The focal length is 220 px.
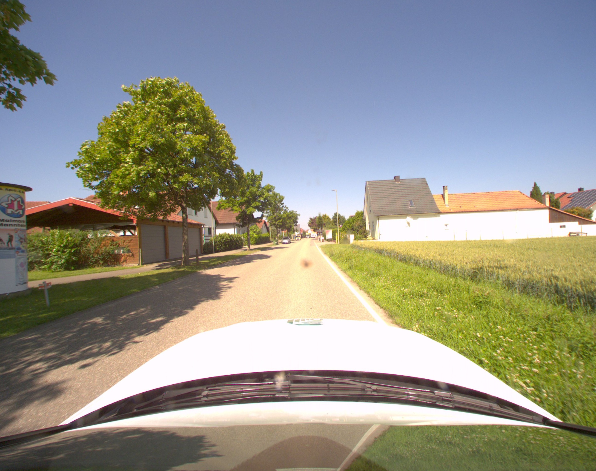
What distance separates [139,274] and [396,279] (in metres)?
11.0

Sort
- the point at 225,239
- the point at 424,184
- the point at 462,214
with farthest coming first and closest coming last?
the point at 424,184 > the point at 462,214 > the point at 225,239

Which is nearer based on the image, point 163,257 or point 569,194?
point 163,257

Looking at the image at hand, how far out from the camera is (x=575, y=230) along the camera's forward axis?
30.9 metres

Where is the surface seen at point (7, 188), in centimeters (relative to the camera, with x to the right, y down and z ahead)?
(-855, -130, 646)

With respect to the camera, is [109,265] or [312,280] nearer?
[312,280]

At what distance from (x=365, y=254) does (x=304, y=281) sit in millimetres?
7777

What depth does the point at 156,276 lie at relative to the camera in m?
9.58

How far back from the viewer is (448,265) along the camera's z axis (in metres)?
7.21

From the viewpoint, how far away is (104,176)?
30.5 feet

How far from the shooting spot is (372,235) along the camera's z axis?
3583 centimetres

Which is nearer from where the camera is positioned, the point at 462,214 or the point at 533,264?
the point at 533,264

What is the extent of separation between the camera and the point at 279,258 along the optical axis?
15.3m

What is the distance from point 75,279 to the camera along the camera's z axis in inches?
385

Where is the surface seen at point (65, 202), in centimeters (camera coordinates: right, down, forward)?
(-1385, -180, 1304)

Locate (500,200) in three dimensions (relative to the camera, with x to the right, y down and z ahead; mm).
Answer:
(29031, -4797, 32610)

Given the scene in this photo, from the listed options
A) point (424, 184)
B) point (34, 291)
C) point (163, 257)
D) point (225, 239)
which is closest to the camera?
point (34, 291)

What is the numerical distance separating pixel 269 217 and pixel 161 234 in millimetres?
33789

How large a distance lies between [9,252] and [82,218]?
33.0 ft

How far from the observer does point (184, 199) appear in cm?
1263

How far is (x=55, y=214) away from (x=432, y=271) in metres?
20.9

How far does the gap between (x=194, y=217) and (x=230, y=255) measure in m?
12.4

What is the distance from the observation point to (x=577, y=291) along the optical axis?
12.8ft
